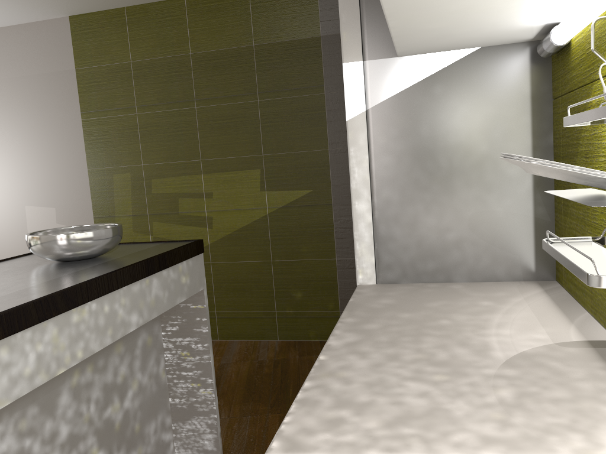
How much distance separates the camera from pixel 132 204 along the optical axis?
4.39 m

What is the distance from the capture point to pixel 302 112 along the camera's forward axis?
3962 mm

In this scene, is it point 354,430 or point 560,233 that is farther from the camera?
point 560,233

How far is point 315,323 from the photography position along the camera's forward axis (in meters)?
4.16

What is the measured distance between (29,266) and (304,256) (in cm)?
253

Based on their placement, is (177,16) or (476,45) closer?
(476,45)

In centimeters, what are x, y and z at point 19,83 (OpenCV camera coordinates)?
(-243, -123, 450)

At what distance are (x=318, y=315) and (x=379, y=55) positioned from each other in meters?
3.10

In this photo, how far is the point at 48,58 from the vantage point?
4.40 m

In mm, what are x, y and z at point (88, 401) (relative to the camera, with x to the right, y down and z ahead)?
(-688, 561, 1682)

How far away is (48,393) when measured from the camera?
59.6 inches

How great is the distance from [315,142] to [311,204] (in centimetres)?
48

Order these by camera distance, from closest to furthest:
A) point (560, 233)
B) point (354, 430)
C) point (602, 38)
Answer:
1. point (354, 430)
2. point (602, 38)
3. point (560, 233)

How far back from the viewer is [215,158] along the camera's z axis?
4.17 metres

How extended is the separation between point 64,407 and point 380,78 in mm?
1310

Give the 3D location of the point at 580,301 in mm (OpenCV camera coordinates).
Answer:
(540, 145, 1023)

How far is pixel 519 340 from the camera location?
86 centimetres

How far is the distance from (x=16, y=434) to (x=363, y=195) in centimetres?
111

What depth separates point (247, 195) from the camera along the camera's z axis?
4149mm

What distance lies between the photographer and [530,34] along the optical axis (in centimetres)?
110

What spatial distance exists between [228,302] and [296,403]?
3690mm

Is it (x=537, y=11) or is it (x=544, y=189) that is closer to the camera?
(x=537, y=11)

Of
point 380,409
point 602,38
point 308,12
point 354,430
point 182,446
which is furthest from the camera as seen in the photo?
point 308,12
